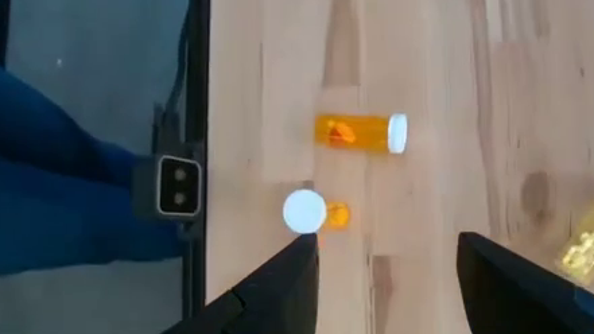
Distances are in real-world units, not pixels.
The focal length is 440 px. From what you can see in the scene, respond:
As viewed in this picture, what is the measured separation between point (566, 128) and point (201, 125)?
27.5 cm

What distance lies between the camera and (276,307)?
2.70 inches

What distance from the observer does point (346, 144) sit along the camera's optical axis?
0.32 meters

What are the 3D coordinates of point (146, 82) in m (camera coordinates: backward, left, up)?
(-1.449, 0.470, 0.265)

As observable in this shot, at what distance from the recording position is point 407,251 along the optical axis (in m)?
0.29

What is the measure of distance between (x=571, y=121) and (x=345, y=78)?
16.0 centimetres

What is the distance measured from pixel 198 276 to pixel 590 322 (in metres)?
0.33

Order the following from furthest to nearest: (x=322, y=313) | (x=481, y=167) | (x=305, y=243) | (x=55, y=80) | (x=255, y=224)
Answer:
(x=55, y=80) → (x=255, y=224) → (x=322, y=313) → (x=481, y=167) → (x=305, y=243)

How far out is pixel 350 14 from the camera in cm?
33.4

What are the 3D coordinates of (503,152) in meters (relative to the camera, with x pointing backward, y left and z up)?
(-0.277, -0.138, 0.010)

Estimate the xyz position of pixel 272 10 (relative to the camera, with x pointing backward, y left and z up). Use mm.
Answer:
(-363, 19, 128)

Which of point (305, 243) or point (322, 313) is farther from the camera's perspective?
point (322, 313)

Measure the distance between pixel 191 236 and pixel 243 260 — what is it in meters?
0.05

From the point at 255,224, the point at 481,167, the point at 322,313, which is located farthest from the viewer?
the point at 255,224

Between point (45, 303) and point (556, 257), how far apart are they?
65.60 inches

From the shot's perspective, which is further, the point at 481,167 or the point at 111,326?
the point at 111,326

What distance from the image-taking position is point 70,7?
1.63 m

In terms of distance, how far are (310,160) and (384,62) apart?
0.09 m

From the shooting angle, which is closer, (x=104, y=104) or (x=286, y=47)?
(x=286, y=47)

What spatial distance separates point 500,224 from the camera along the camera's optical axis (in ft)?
0.89

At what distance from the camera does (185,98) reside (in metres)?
0.38

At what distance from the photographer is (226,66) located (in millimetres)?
374

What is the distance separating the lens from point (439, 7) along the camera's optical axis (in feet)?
1.00
